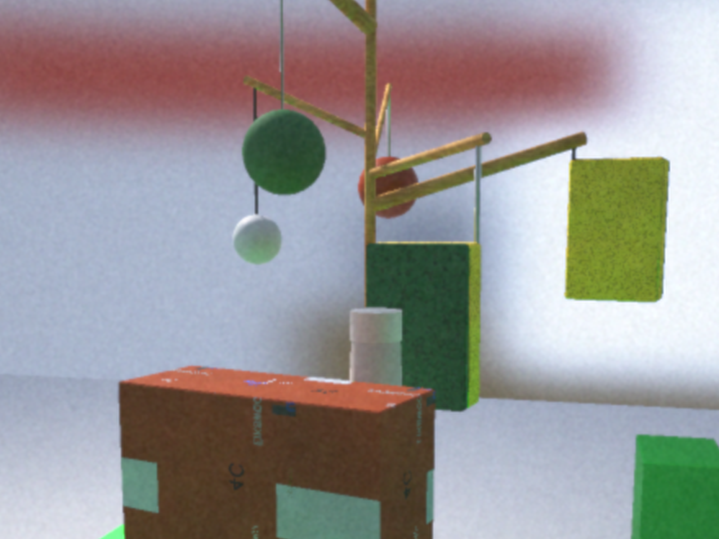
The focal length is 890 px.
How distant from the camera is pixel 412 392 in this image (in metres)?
0.424

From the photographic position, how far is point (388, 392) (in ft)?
1.391

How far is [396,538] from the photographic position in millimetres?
399

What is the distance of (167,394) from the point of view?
43.7 cm

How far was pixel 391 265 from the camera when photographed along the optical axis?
0.562 m

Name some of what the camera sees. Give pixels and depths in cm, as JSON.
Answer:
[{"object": "sponge", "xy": [616, 229], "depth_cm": 69.9}, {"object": "ball", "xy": [257, 239], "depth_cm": 70.2}]

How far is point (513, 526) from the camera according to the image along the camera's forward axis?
2810 mm

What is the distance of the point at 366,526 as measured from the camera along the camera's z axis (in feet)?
1.268
